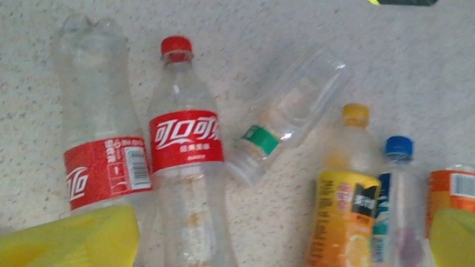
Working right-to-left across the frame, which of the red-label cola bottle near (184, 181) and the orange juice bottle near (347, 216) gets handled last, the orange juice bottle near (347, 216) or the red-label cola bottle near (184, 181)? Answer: the red-label cola bottle
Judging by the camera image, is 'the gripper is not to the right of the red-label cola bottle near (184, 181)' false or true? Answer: false
